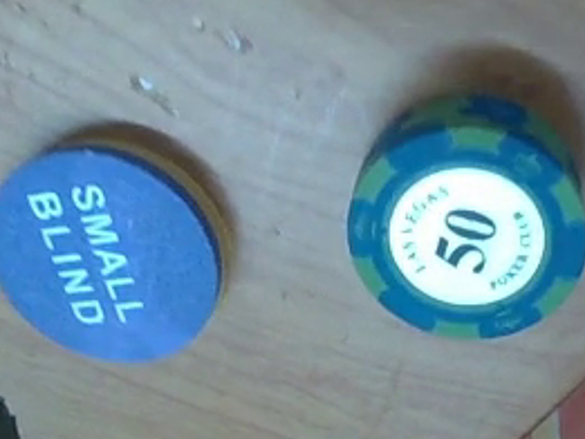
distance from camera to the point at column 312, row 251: 17.1 cm
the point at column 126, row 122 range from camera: 16.8 cm
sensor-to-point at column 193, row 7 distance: 15.4 cm
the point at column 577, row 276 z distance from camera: 14.1 cm
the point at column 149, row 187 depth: 16.4 cm
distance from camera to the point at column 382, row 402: 18.4 cm
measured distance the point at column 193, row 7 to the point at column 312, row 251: 5.1 cm
